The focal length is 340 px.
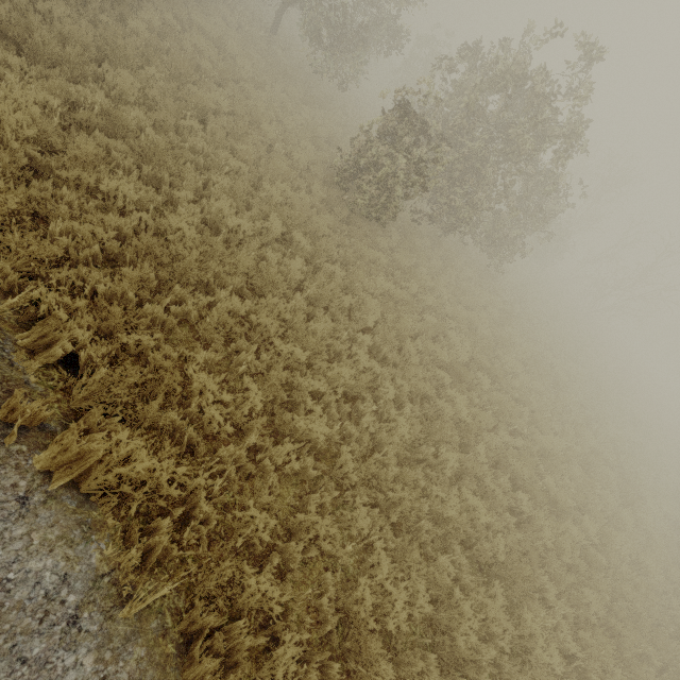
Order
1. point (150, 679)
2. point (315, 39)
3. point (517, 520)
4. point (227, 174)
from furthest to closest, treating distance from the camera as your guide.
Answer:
point (315, 39), point (227, 174), point (517, 520), point (150, 679)

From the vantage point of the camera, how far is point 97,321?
408cm

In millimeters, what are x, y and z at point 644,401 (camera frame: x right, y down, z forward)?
(22579, 4531, 25219)

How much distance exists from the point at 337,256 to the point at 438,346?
11.7ft

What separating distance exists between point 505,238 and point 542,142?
180 inches

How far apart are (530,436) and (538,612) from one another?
549cm

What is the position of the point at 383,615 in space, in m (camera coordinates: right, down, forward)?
(0.55, 3.52, 4.34)

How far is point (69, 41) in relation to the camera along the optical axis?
6578 mm

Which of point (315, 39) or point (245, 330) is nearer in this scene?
point (245, 330)

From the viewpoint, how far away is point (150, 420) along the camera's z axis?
4.02 metres

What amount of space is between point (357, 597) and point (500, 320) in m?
13.4

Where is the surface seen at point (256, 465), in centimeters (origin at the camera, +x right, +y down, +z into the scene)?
(-114, 172, 464)

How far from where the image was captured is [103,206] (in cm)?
548

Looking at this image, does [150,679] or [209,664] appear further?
[209,664]

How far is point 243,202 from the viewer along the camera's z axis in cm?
832

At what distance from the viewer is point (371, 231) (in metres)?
11.1

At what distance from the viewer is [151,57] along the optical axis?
845 cm

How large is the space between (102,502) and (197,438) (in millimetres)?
1154

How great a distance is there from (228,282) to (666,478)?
20911mm

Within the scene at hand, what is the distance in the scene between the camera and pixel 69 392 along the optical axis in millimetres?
3807

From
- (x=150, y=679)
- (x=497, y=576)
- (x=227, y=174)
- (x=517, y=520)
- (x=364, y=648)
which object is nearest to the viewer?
(x=150, y=679)

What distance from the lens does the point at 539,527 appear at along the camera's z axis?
7.07 m

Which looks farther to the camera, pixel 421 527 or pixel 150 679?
pixel 421 527
